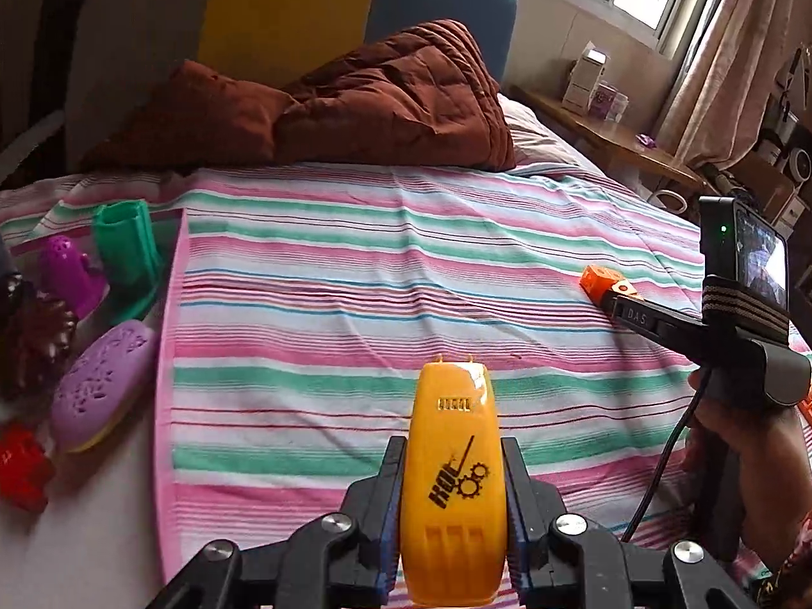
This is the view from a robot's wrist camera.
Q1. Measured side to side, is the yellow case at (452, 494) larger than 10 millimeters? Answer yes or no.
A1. Yes.

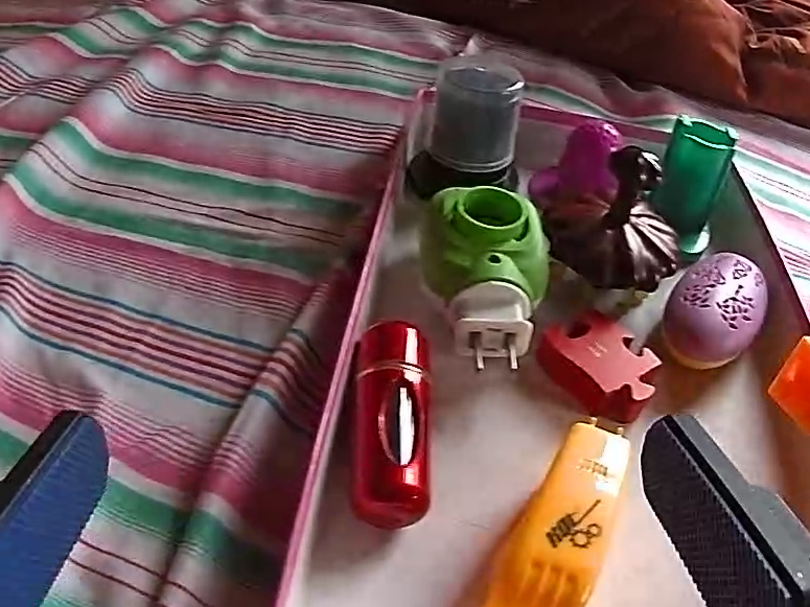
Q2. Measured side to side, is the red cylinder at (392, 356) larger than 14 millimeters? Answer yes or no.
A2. Yes.

